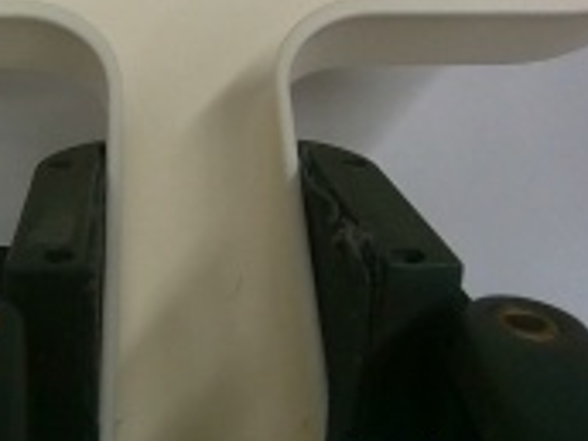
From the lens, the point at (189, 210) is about 0.10 m away.
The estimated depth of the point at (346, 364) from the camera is 0.08 m.
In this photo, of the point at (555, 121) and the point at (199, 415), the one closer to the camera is the point at (199, 415).
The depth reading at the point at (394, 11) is 0.10 m.
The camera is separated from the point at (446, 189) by 0.19 m.
